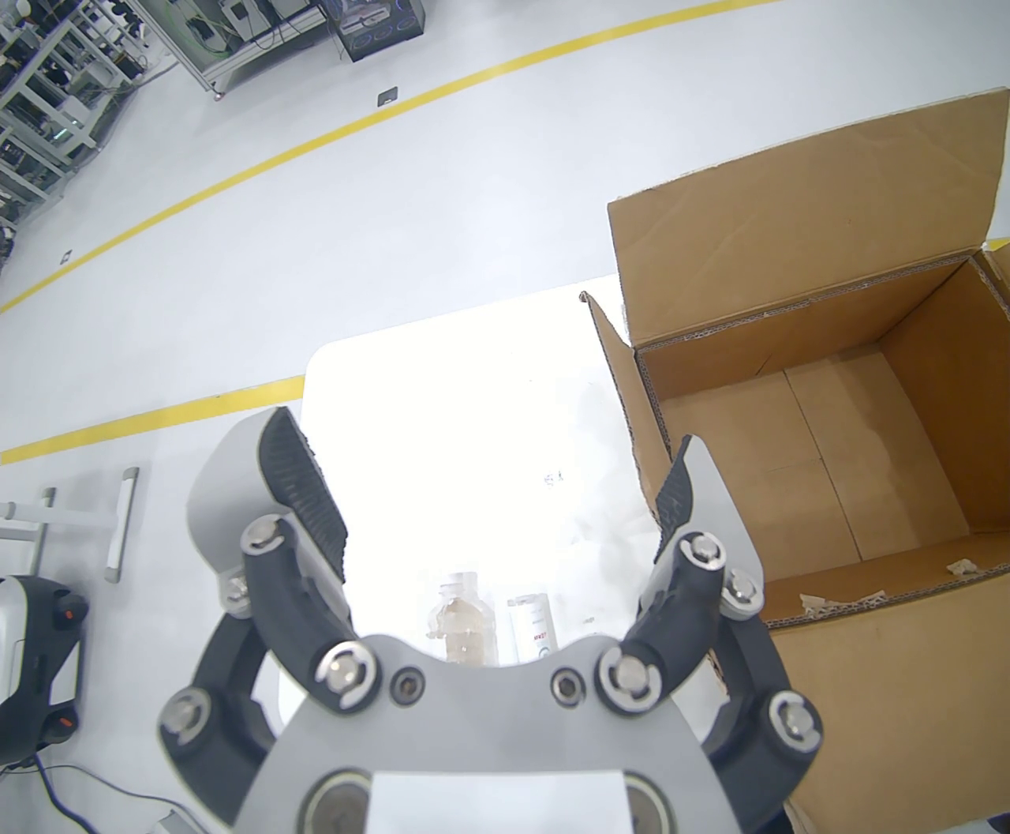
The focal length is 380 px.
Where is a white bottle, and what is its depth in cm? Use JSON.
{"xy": [536, 623], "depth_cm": 40.8}
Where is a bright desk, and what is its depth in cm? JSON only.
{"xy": [440, 411], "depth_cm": 55.4}
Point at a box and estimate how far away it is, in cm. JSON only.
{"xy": [869, 673], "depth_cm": 20.6}
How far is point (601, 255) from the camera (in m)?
1.238
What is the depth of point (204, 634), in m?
1.239
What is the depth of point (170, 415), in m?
1.604
